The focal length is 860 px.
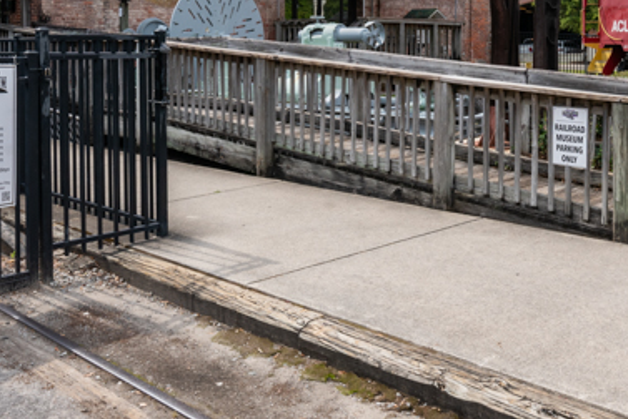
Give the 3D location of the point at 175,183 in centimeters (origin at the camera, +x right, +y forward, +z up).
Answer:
(-143, 875, 27)

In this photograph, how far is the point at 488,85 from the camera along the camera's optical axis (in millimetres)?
6947

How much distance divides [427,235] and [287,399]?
2.85 m

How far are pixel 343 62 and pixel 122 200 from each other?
2.75m

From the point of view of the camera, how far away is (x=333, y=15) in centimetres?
2228

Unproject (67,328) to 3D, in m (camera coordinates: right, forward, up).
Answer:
(-1.40, 4.77, -0.68)

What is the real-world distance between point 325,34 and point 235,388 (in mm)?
11495

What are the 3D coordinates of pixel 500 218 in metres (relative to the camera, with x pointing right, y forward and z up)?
(1.47, 7.14, -0.06)

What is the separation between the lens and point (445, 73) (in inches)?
322

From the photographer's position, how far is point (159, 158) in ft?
20.8

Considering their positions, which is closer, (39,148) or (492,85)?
(39,148)

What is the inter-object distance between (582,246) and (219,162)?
14.3ft

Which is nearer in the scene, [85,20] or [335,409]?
[335,409]

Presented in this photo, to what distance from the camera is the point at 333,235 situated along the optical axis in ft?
21.3

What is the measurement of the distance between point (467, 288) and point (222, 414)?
6.58 feet

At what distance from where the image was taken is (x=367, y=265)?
5.69 m

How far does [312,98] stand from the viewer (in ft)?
27.7

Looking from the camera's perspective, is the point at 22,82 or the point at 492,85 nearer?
the point at 22,82

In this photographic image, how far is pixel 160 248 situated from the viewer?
20.0 ft

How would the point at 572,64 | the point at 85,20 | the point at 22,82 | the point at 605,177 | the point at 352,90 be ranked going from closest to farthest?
the point at 22,82 → the point at 605,177 → the point at 352,90 → the point at 85,20 → the point at 572,64

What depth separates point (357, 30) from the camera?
14.3m

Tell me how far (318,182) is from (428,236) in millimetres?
2164

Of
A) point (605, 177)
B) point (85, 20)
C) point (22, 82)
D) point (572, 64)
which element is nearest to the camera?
point (22, 82)
